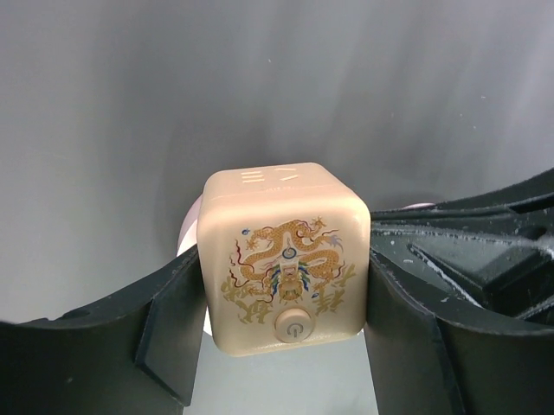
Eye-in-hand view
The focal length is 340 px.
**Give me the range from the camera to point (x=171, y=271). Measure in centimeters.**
10.7 centimeters

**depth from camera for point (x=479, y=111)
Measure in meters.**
0.234 meters

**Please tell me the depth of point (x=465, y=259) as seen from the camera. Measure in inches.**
6.0 inches

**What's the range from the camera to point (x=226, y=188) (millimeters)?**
122 millimeters

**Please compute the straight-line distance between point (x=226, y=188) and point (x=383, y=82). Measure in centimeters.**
14.2 centimeters

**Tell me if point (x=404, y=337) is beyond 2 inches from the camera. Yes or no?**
yes

